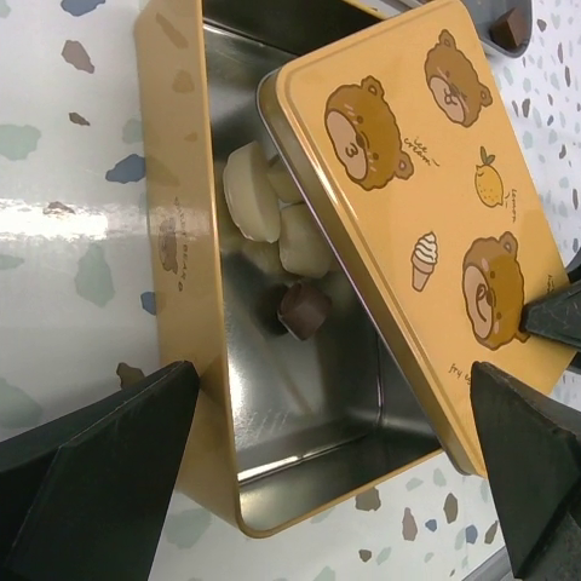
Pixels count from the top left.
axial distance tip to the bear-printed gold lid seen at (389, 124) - 3.2 inches.
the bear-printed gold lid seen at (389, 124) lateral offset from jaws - 0.8 inches right.
